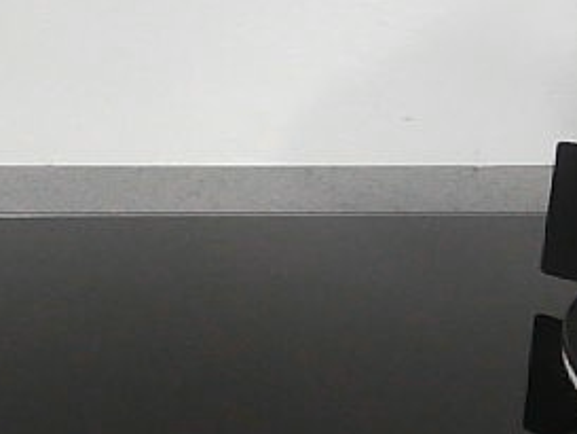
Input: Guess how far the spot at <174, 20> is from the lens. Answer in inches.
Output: Approx. 21.0 in.
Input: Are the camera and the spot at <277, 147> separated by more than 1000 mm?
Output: No.
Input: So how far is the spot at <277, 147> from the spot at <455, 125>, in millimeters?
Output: Approx. 96 mm.
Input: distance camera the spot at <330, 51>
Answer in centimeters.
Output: Approx. 54.5 cm.
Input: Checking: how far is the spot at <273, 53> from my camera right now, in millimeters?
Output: Approx. 542 mm.
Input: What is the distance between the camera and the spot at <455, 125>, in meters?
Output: Approx. 0.564 m.
